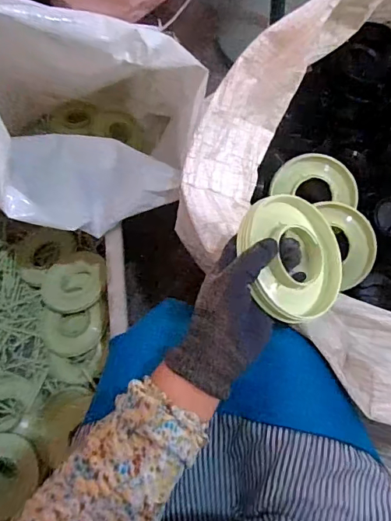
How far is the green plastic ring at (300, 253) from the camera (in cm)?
47.7
